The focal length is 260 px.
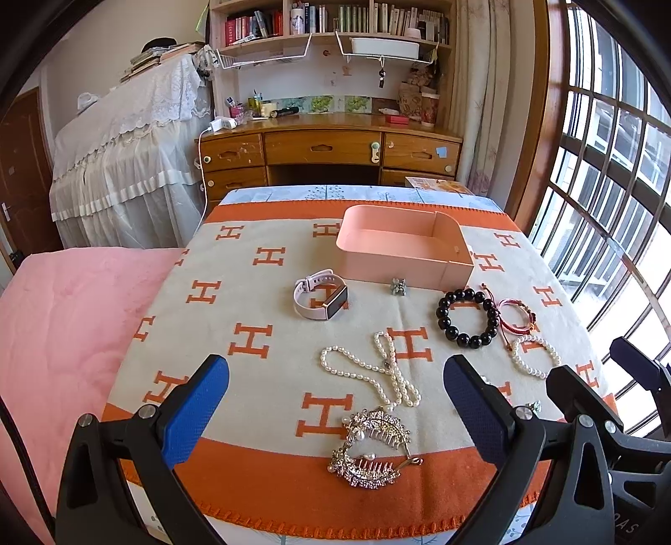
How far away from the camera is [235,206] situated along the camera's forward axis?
50.6 centimetres

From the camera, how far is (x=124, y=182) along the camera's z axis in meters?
0.944

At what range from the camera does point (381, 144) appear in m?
0.928

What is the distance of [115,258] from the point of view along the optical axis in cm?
60.9

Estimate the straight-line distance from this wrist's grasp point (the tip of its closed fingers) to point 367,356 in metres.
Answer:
0.138

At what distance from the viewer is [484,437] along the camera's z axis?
0.222 feet

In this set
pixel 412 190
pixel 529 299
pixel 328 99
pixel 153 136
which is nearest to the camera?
pixel 529 299

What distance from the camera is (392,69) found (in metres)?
1.045

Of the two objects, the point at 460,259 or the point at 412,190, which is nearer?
the point at 460,259

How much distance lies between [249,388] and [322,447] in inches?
3.63

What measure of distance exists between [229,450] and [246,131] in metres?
1.119

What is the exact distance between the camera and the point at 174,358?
25.0 cm

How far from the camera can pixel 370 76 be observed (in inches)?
43.32

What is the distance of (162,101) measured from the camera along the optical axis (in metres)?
0.817

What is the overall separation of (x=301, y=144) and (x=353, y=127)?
0.226 metres

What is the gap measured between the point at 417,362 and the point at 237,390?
0.610 feet

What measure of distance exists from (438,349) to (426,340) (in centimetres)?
1.7

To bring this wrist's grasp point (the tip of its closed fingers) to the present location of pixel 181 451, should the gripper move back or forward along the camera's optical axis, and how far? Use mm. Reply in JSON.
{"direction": "back", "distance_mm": 70}

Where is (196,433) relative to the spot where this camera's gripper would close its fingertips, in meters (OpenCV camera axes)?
(-0.050, 0.019, -0.058)

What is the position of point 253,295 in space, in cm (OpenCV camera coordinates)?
(-10.3, 1.4, 32.2)

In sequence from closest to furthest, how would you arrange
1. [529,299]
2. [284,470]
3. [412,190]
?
[284,470] < [529,299] < [412,190]

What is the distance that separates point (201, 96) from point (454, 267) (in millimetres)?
1420

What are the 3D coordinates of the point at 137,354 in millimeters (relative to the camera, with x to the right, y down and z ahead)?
(-248, 88, 248)

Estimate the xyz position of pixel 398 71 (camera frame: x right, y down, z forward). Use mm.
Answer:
(364, -1198, 1046)

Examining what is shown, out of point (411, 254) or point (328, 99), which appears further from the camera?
point (328, 99)

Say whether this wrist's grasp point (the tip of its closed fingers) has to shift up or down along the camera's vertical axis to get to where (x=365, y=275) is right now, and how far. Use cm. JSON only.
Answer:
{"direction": "up", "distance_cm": 4.7}

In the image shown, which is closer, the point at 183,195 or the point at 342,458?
the point at 342,458
